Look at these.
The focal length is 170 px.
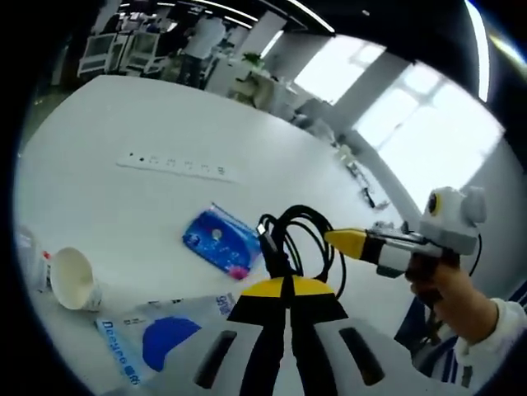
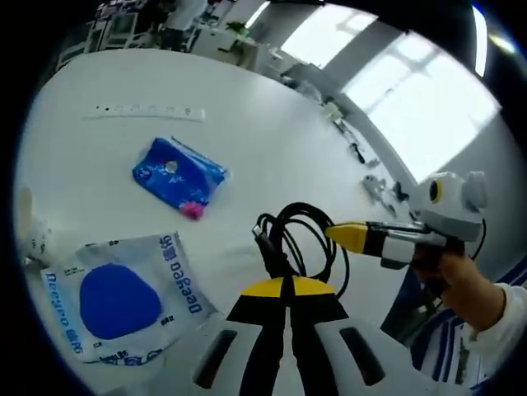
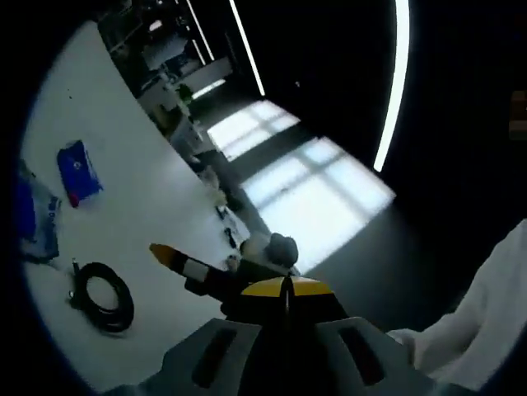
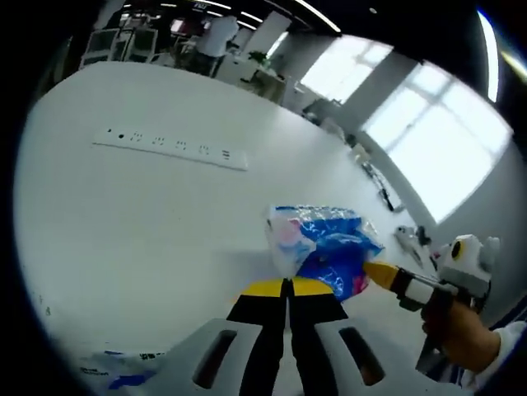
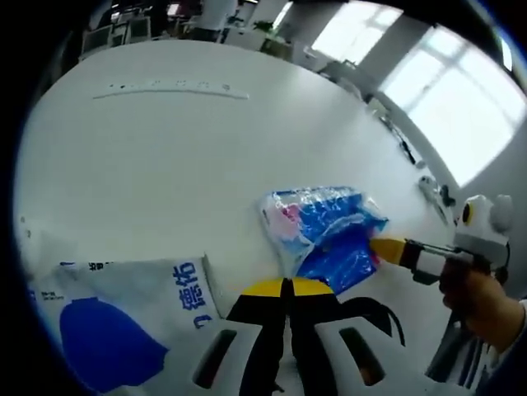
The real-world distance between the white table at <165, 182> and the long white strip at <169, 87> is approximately 200 millimeters.
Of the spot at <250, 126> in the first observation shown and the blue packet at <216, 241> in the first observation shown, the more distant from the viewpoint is the spot at <250, 126> in the first observation shown.
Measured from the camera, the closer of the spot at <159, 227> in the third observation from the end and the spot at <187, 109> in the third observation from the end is the spot at <159, 227> in the third observation from the end.
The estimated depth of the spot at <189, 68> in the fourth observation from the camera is 1603 millimeters.
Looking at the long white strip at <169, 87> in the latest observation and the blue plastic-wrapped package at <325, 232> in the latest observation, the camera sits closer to the blue plastic-wrapped package.
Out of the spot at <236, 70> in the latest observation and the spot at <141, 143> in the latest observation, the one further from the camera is the spot at <236, 70> in the latest observation.
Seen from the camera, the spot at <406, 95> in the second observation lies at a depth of 1458 millimeters.
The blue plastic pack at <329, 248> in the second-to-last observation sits 146 millimeters from the camera.
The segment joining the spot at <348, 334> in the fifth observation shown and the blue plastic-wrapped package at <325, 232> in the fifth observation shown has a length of 100 millimeters.
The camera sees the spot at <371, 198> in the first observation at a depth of 944 millimeters.
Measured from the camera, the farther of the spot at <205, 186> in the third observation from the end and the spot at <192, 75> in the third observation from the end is the spot at <192, 75> in the third observation from the end.
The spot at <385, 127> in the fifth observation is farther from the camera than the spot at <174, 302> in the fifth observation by 685 millimeters.
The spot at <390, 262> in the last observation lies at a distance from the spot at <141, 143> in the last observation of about 293 millimeters.
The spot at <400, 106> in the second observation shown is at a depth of 1560 millimeters.
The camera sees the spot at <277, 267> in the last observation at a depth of 133 millimeters.
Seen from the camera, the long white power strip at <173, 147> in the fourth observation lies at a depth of 228 millimeters.
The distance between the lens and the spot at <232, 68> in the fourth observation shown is 2004 millimeters.
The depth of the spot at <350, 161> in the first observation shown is 1164 millimeters.
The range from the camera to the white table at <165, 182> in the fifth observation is 125 millimeters.
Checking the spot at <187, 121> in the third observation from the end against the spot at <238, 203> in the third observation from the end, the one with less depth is the spot at <187, 121> in the third observation from the end.
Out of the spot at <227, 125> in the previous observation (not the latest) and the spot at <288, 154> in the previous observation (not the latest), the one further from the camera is the spot at <288, 154> in the previous observation (not the latest).
